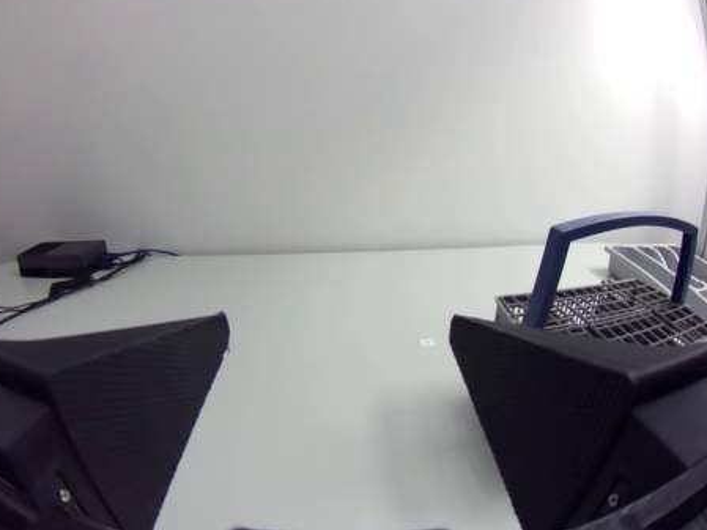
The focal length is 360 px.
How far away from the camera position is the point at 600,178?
80.8 cm

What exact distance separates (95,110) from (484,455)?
3.198 ft

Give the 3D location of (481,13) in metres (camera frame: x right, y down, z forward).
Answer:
(0.300, -0.565, 0.628)

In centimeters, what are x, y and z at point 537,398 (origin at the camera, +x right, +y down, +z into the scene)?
(4.1, 3.0, 6.8)

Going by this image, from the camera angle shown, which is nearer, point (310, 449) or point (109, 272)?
point (310, 449)

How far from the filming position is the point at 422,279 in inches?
26.15

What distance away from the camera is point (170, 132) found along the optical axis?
67.7cm

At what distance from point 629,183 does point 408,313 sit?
85.7cm

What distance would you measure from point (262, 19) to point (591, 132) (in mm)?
867

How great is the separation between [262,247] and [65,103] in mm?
650

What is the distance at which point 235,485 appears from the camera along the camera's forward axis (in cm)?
25.1

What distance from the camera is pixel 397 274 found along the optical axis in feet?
2.242

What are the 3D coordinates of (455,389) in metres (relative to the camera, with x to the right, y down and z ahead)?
(0.115, 0.141, 0.374)

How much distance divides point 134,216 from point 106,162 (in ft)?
0.503

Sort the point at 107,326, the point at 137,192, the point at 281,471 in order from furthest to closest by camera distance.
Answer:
1. the point at 137,192
2. the point at 107,326
3. the point at 281,471

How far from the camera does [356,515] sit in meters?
0.231

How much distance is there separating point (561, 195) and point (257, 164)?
30.08 inches

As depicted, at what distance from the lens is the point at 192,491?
236mm

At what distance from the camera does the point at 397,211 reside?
0.794 m

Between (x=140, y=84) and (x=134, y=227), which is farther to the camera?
(x=134, y=227)

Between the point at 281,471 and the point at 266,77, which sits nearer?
the point at 281,471

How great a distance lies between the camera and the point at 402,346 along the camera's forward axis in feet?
1.503

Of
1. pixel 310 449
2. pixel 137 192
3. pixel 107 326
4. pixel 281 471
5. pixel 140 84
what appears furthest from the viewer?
pixel 137 192
